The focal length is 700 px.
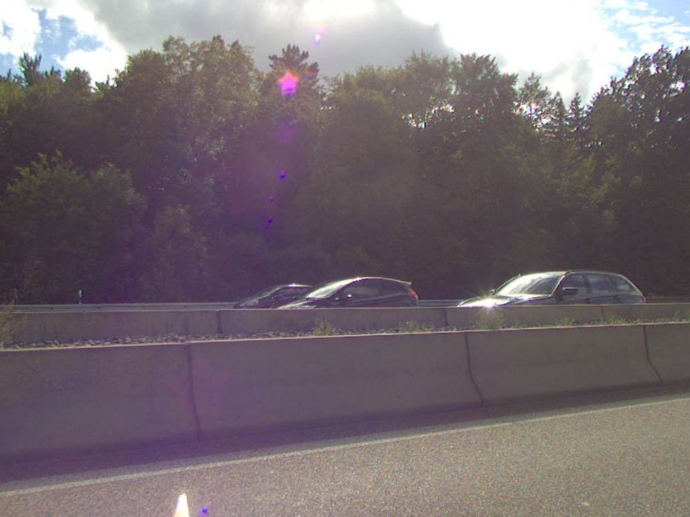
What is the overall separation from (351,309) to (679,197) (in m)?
80.5

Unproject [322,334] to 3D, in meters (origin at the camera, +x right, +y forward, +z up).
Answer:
(-0.24, 7.13, -0.74)

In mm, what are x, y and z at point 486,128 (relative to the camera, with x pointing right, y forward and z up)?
(11455, 60090, 10297)

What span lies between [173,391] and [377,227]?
45.2m

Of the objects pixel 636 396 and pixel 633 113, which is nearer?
pixel 636 396

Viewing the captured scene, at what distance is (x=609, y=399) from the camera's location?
8.58 m

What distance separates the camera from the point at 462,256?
56822 millimetres

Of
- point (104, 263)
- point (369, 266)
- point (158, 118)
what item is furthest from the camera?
point (158, 118)

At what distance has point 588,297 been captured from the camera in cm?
1429

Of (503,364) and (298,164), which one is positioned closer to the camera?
(503,364)

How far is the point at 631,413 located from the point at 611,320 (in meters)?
2.53

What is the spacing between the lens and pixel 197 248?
36.7 meters

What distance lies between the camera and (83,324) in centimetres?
682

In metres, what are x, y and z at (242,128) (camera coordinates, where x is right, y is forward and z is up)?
(-7.33, 49.47, 8.87)

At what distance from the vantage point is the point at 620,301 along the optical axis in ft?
40.9

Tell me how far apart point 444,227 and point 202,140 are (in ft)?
64.2

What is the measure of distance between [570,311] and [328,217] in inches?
1635

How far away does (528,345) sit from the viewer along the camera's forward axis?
9025mm

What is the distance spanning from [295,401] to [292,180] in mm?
42783

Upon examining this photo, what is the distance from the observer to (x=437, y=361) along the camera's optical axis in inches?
316

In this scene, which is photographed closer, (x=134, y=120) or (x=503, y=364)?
(x=503, y=364)

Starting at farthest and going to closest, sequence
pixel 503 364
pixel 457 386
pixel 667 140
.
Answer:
pixel 667 140 > pixel 503 364 > pixel 457 386

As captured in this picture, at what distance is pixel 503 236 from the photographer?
203 ft
